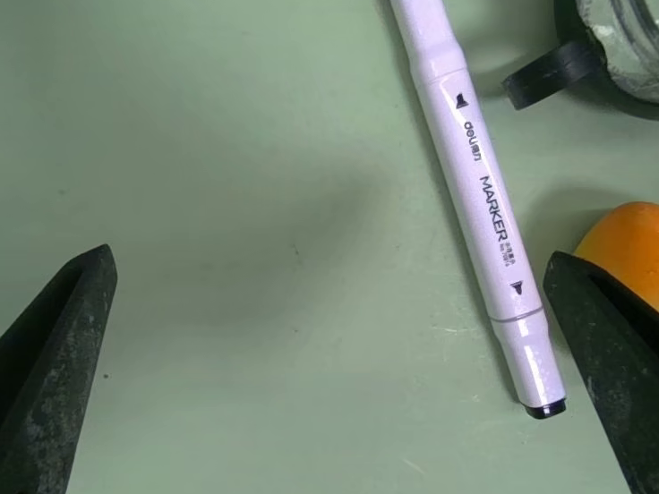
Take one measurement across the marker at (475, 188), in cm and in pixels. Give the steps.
Actual size: about 1.6 cm
Endpoints: (451, 197), (503, 180)
Size in the image = sqrt((503 - 451)^2 + (197 - 180)^2) = 55 px
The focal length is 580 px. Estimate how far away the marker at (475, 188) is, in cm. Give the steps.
Depth = focal length * actual size / size in the image = 580 * 1.6 / 55 = 16.9 cm
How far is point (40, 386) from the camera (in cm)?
8.3
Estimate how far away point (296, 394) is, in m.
0.203
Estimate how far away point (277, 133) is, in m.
0.193
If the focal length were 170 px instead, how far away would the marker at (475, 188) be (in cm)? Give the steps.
Depth = focal length * actual size / size in the image = 170 * 1.6 / 55 = 4.9 cm
